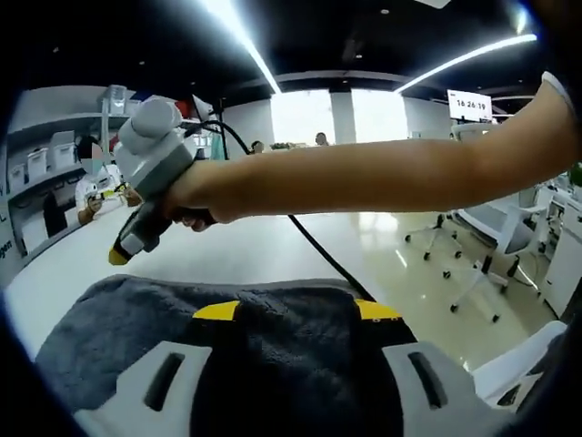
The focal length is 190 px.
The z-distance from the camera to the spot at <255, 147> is 421.9 centimeters.
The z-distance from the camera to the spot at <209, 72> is 265.2 centimeters.
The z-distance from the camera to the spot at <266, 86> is 390.6 centimeters.
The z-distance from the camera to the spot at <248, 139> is 461.8 centimeters.
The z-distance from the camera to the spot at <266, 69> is 284.5 centimeters.
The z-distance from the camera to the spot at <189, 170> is 13.8 centimeters.
